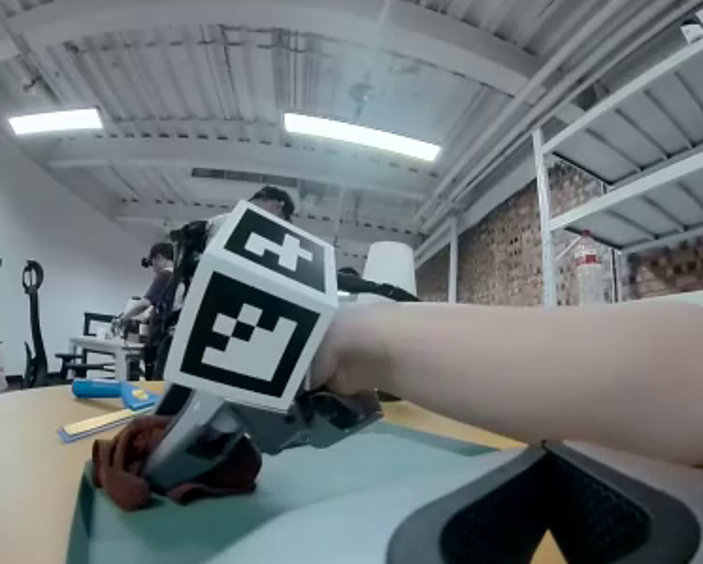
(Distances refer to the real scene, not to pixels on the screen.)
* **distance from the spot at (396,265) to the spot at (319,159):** 3030mm
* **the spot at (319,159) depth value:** 3366mm
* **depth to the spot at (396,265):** 728mm
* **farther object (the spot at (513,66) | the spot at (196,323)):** The spot at (513,66)
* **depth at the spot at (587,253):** 881mm
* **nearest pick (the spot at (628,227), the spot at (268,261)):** The spot at (268,261)
